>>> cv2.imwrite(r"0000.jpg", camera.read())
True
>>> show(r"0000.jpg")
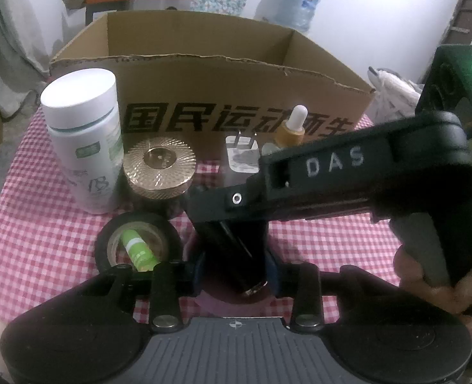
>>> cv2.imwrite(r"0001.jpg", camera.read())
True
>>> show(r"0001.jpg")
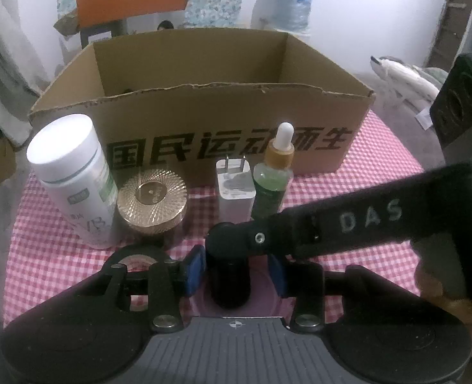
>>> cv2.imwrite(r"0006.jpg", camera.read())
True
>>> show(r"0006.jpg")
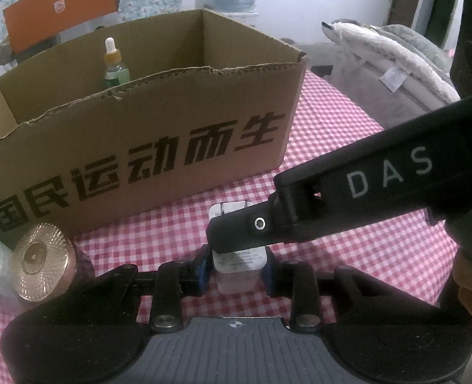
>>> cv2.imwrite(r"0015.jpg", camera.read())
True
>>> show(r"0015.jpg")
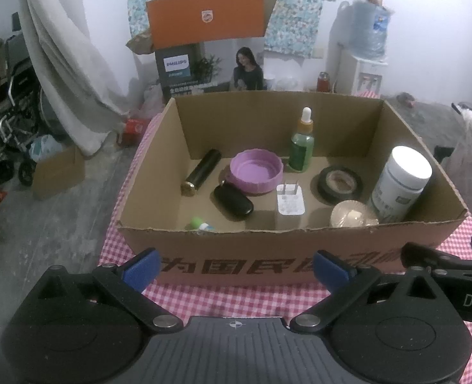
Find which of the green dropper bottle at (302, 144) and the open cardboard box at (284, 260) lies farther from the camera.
the green dropper bottle
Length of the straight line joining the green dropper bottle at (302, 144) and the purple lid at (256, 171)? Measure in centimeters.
7.5 centimeters
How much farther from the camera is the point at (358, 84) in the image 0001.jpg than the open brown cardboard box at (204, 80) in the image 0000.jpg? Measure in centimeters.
4.1 centimeters
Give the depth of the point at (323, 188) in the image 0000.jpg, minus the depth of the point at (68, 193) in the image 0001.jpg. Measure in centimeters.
-5.2 centimeters
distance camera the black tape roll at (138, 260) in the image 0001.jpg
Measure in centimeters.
16.8 centimeters
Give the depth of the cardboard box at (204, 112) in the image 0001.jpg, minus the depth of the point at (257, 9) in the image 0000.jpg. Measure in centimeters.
-116.0 centimeters
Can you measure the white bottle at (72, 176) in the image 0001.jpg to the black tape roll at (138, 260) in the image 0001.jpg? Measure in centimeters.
8.1 centimeters
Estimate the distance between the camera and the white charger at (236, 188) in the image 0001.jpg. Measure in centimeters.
17.9 centimeters
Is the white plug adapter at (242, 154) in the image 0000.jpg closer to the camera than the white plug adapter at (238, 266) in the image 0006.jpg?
no
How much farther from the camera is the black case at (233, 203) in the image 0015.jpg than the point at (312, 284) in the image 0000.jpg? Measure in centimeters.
20.9 centimeters
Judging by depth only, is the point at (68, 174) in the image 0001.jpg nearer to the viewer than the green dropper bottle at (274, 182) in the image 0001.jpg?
yes
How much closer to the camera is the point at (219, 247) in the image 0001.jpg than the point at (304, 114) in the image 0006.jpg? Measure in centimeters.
14.8 centimeters
